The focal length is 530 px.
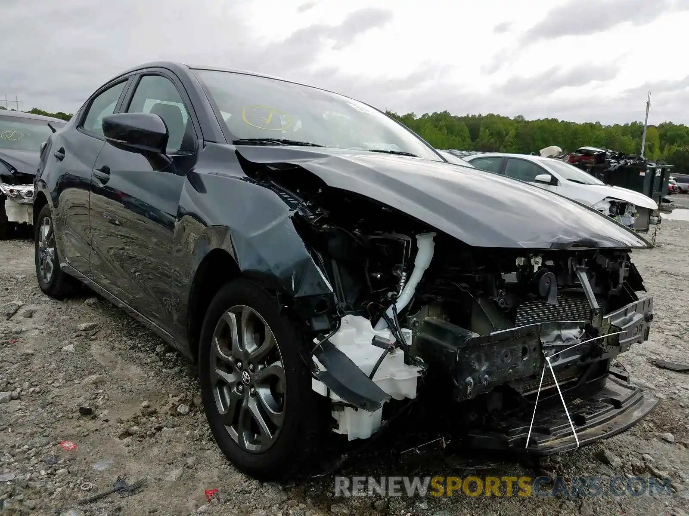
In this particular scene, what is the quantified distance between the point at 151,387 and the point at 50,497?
941 millimetres

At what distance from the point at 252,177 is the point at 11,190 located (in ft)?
20.0

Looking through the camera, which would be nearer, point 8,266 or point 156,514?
point 156,514

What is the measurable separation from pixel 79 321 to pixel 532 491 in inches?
125

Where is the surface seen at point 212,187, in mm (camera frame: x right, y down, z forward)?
(-543, -291, 2170)

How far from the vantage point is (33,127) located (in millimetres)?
7898

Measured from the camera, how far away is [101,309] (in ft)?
13.3

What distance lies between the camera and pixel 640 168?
41.9 feet

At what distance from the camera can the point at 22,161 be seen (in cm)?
714

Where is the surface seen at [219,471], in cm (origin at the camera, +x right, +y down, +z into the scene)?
(-50, 85, 210)

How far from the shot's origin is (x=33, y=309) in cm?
399

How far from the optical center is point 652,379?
3.31m

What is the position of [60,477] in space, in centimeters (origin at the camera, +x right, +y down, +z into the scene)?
(-109, 84, 203)

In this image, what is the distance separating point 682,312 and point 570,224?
12.4 ft

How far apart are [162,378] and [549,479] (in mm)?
2032

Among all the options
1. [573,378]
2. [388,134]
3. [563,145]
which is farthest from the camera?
[563,145]

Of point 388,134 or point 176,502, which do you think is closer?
point 176,502

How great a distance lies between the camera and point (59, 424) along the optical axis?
242 centimetres

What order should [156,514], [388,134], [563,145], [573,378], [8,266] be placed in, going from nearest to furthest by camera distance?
[156,514]
[573,378]
[388,134]
[8,266]
[563,145]

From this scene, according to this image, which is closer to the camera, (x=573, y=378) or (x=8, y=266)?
(x=573, y=378)

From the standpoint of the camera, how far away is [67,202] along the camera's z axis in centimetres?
359

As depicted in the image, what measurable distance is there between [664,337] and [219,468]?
3.64 meters

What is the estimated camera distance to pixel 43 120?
805 centimetres
